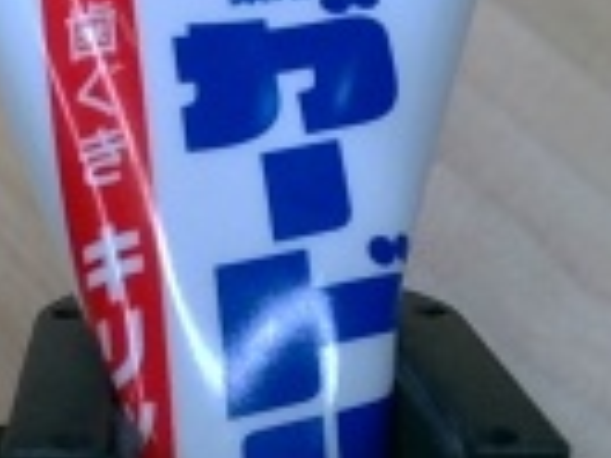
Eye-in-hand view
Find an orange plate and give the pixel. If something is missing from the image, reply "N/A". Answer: N/A
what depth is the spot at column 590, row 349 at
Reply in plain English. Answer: Looks like 15.9 centimeters.
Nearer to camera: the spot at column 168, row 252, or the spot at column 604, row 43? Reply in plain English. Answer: The spot at column 168, row 252 is the nearer one.
